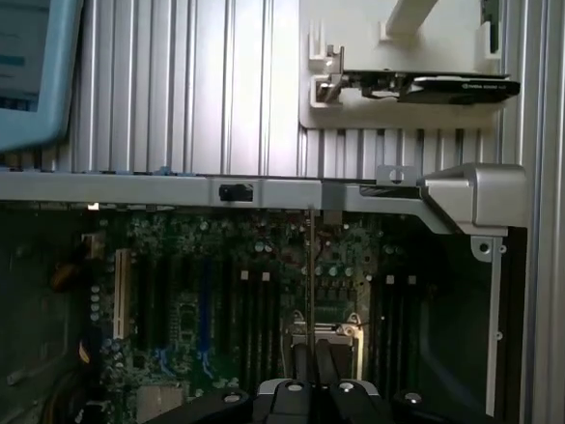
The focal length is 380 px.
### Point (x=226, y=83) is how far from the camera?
39.1 cm

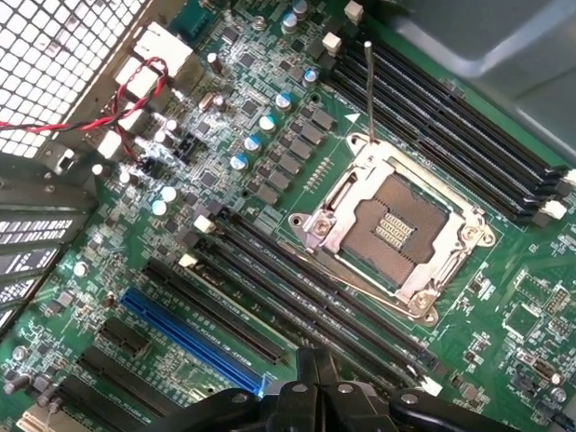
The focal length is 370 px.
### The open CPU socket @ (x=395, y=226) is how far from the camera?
20.9 cm

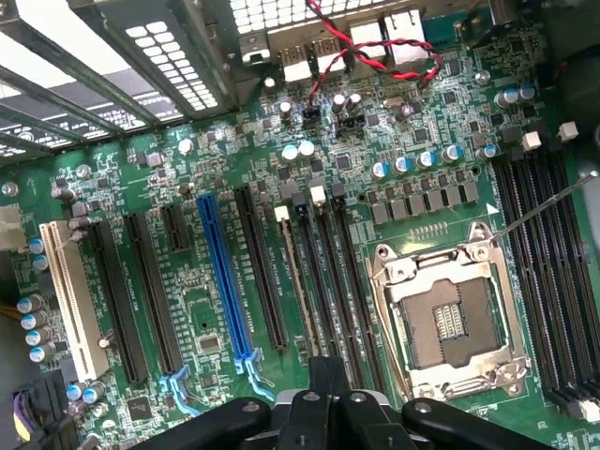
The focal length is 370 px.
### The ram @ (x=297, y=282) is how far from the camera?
20.5 cm

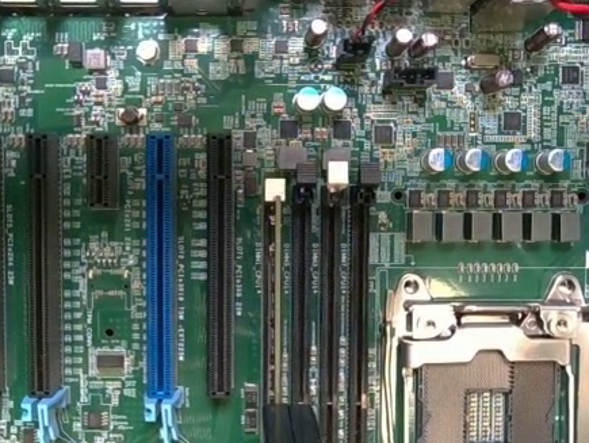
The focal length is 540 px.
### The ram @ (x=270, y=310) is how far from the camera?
18.9 cm

